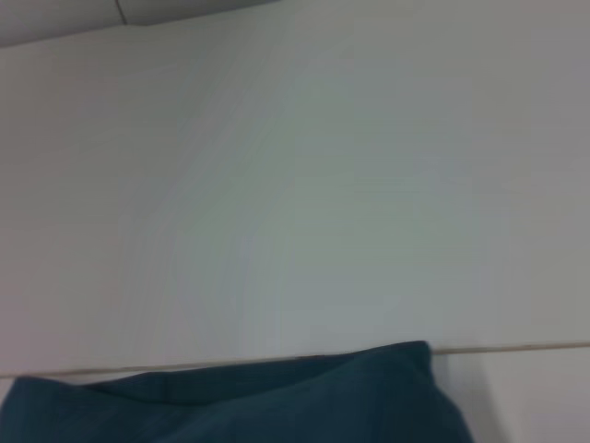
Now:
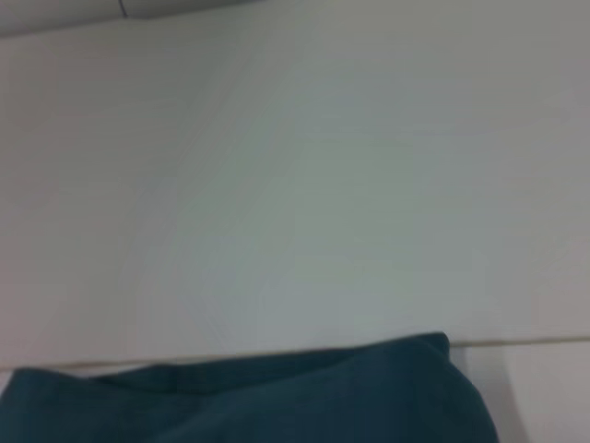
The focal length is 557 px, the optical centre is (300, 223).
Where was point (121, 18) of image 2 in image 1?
[121, 25]
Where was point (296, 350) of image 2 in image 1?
[285, 357]
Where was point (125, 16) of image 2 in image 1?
[125, 23]
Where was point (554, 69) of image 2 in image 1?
[545, 72]
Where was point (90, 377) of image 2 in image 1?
[87, 385]
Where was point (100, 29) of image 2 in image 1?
[101, 36]
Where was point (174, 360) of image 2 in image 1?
[168, 368]
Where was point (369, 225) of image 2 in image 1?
[359, 232]
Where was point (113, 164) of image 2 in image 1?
[112, 173]
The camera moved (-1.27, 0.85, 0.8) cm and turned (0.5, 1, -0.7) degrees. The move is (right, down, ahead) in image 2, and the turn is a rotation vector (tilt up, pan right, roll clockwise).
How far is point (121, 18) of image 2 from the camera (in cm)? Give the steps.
Match in image 1: (121, 25)
Lens distortion: small
With the camera's turn undone = (121, 25) rotated by (-0.5, -1, 0.7) degrees = (113, 27)
Parallax in y = 27 - 18 = 9 px, too small to triangulate
Depth ≈ 80.3 cm
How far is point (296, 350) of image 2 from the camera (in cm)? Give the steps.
Match in image 1: (285, 357)
Lens distortion: small
With the camera's turn undone = (285, 357) rotated by (-0.5, -1, 0.7) degrees = (274, 362)
Parallax in x = 274 - 296 = -22 px
Pixels from centre = 274 - 300 = -26 px
Depth = (focal length × move right - pixels from centre × move ahead) / parallax = (557 × (-1.27) - (-26) × 0.8) / (-22) = (-707.39 - (-20.8)) / (-22) = -686.59 / (-22) = 31.2 cm
